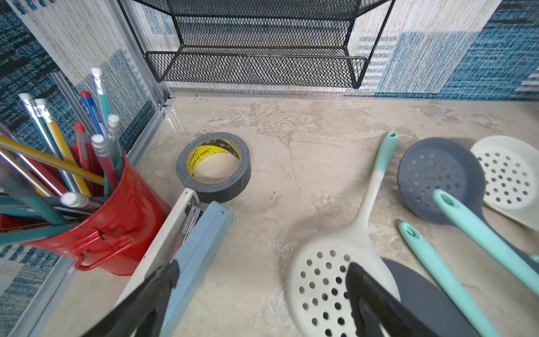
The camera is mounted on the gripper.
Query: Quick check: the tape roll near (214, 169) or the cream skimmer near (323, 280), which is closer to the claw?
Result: the cream skimmer
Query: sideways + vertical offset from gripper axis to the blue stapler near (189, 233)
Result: 79 mm left / 71 mm down
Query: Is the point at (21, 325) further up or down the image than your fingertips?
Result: down
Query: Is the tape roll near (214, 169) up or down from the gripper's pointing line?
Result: down
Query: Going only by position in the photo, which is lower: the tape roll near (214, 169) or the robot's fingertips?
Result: the robot's fingertips
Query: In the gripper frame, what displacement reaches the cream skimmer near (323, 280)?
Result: 59 mm right / 83 mm down / 49 mm forward
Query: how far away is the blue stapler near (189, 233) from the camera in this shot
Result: 209 mm
